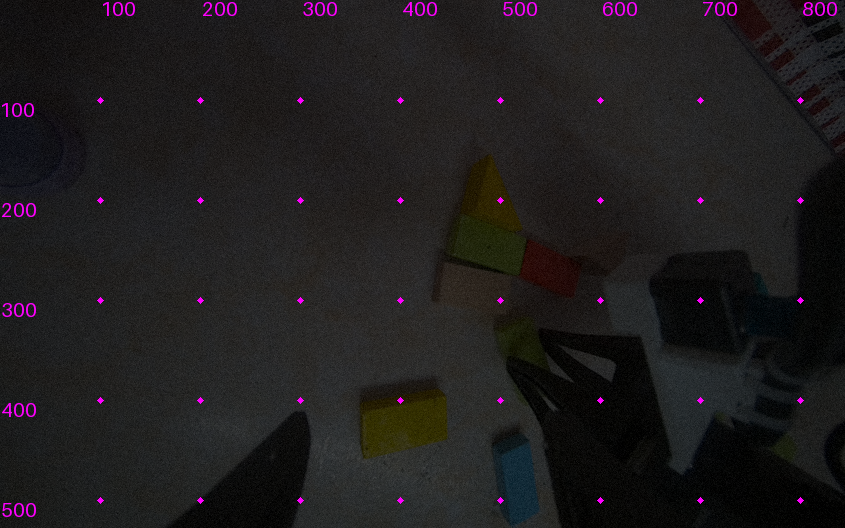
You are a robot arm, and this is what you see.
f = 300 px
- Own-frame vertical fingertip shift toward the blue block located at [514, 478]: Down
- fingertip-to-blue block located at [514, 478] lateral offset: Right by 6.9 centimetres
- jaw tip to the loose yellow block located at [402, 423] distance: 12.1 centimetres
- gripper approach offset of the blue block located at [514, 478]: 7.5 centimetres
